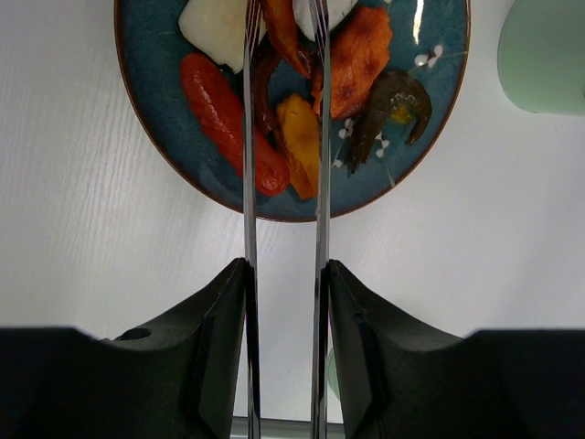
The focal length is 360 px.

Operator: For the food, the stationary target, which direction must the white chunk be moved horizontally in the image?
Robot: Right
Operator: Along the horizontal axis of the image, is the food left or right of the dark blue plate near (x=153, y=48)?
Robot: Right
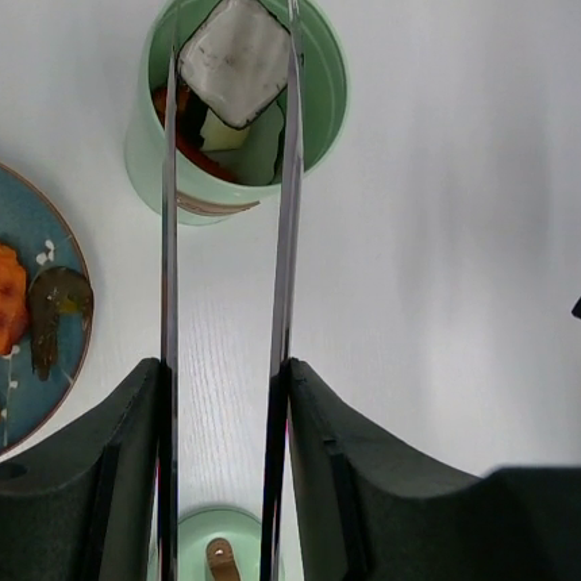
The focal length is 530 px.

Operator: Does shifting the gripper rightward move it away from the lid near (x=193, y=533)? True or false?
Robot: True
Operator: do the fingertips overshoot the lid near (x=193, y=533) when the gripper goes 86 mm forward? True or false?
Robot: True
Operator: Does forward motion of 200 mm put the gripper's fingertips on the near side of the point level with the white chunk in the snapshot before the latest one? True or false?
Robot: False
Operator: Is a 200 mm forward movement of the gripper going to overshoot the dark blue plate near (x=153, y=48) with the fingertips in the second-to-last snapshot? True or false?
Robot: True
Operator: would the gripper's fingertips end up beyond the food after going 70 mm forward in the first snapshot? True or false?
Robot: False
